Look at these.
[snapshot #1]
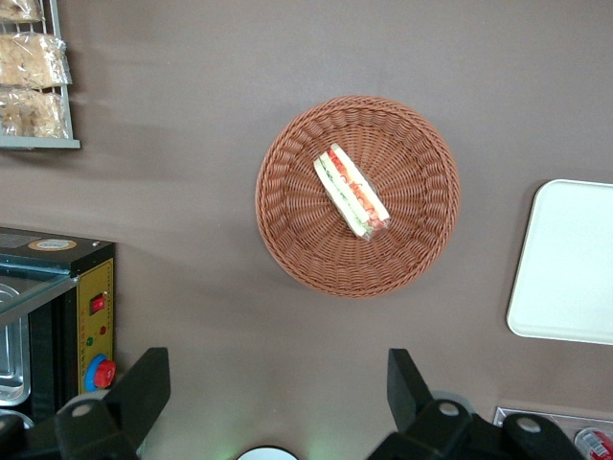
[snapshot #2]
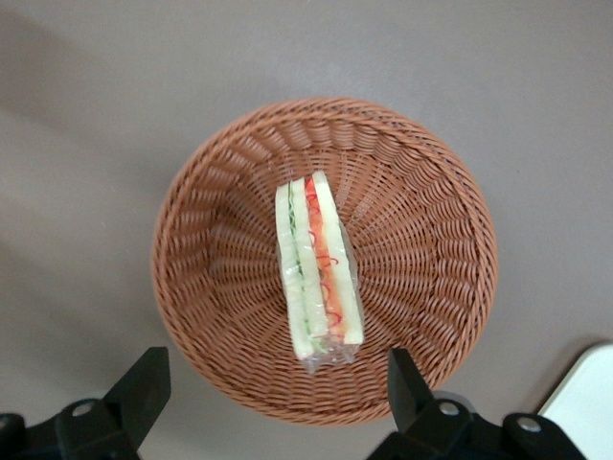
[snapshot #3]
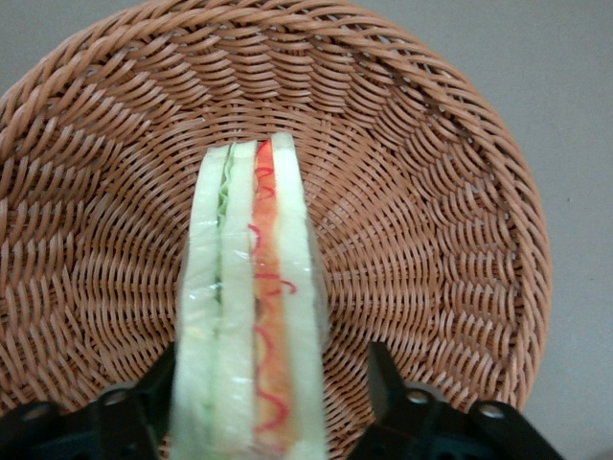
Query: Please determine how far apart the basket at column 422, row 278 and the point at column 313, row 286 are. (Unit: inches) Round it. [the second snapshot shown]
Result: 5 in.
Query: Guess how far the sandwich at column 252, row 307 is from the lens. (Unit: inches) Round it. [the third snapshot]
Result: 5 in.
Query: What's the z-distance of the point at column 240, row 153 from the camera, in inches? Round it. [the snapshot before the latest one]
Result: 12 in.
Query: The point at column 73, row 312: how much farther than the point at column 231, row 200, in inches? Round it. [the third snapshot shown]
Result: 2 in.
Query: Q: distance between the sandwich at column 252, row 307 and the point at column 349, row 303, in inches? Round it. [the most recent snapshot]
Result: 4 in.
